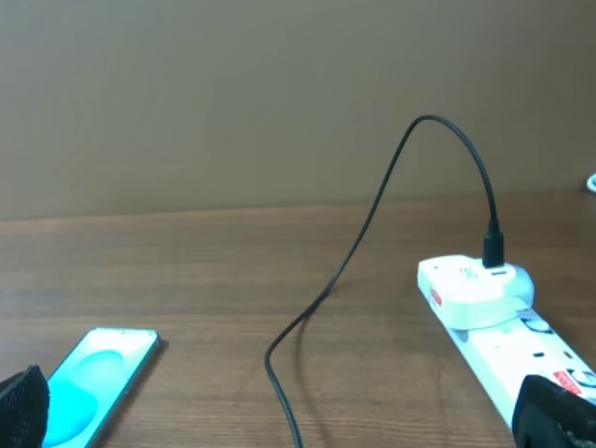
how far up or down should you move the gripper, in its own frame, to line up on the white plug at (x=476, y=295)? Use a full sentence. For the arm to point straight at the white plug at (x=476, y=295), its up/down shift in the gripper's frame is 11.9 centimetres down.
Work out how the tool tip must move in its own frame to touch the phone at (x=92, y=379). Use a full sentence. The fingertips will meet the phone at (x=92, y=379) after a gripper-frame move of 14.5 centimetres left, 19.2 centimetres down and 21.0 centimetres forward.
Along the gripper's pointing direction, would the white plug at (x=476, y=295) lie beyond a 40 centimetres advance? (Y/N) N.
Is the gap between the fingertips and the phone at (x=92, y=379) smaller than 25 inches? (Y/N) Y.
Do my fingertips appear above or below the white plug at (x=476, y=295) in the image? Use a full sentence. In the image, the fingertips are below the white plug at (x=476, y=295).
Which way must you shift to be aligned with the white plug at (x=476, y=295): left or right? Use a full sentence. The white plug at (x=476, y=295) lies to the gripper's right.
